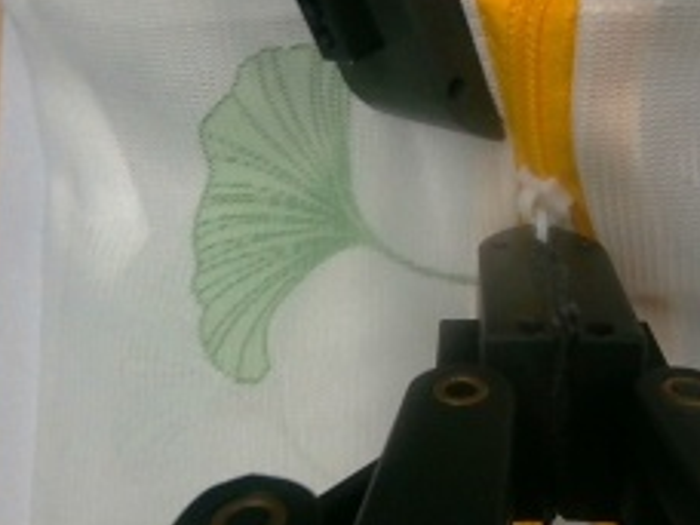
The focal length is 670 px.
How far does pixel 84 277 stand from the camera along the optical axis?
0.14 m

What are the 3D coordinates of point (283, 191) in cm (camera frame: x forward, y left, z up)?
(12.9, 1.2, 1.3)

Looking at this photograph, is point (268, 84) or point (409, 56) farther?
point (268, 84)

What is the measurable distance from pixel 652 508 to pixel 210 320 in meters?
0.09

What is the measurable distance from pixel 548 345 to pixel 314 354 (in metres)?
0.06

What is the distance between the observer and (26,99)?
0.14 metres

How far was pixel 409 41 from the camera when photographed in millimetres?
84

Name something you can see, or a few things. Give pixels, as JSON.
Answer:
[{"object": "zipper", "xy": [526, 16]}]

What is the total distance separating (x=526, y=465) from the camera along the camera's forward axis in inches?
2.95

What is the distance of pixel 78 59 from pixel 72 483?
7.8cm

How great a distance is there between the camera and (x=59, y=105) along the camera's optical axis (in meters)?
0.14

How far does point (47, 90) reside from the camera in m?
0.14

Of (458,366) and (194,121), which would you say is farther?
(194,121)

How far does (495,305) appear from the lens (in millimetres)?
77

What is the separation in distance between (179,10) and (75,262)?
0.05m

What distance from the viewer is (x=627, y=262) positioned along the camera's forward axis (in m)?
0.09

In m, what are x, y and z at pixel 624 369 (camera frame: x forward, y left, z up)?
(0.069, -0.030, -0.012)

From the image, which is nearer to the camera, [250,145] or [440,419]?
[440,419]
